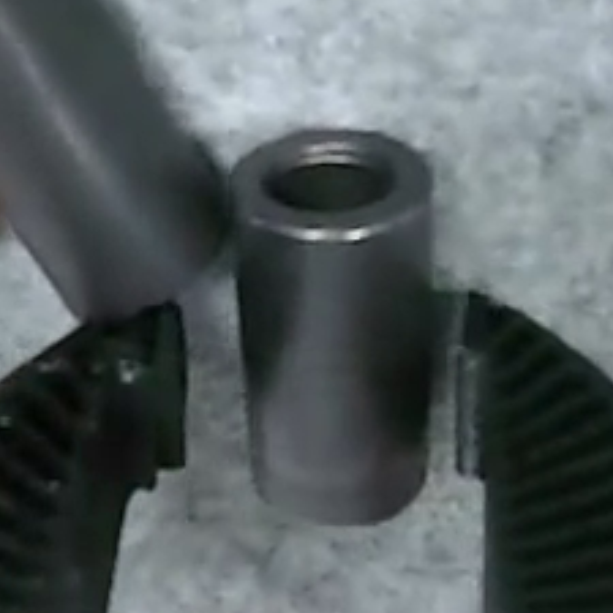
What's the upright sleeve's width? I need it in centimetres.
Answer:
2.0 centimeters.
